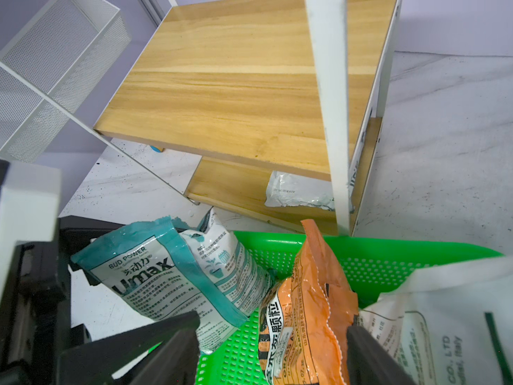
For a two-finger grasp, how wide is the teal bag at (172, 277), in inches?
It measures about 3.7in.

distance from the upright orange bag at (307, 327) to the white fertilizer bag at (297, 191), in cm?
Around 17.9cm, point to point.

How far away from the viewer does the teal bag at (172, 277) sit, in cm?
21.9cm, roughly.

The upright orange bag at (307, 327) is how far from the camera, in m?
Somewhere near 0.180m.

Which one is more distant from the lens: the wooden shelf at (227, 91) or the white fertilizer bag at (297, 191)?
The white fertilizer bag, I'd say.

